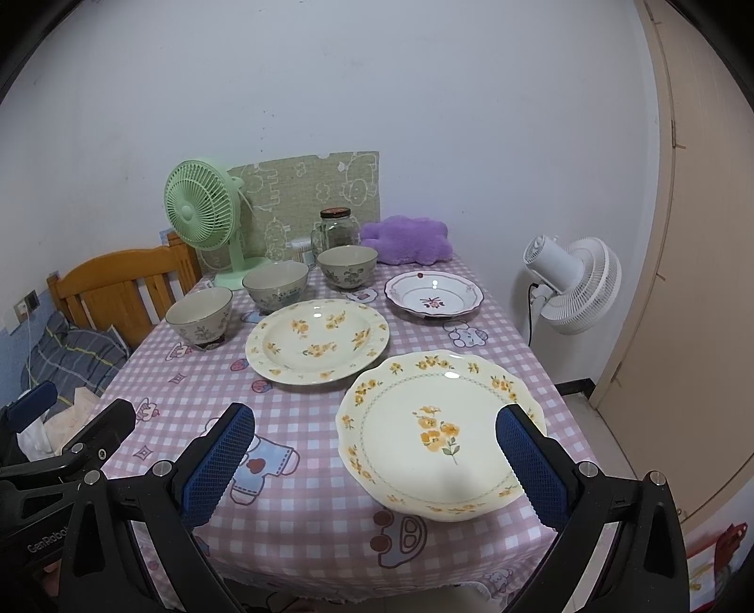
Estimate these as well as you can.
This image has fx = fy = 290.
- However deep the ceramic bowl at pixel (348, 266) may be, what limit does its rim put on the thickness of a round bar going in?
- 11.3 cm
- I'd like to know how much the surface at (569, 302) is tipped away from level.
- 62 deg
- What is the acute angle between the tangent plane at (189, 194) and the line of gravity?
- 2 deg
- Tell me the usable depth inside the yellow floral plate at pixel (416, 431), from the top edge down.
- 2.9 cm
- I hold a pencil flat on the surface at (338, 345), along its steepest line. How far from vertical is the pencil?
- 85 deg
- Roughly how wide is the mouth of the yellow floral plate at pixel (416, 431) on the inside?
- 19.7 cm
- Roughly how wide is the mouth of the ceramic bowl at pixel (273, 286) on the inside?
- 11.6 cm
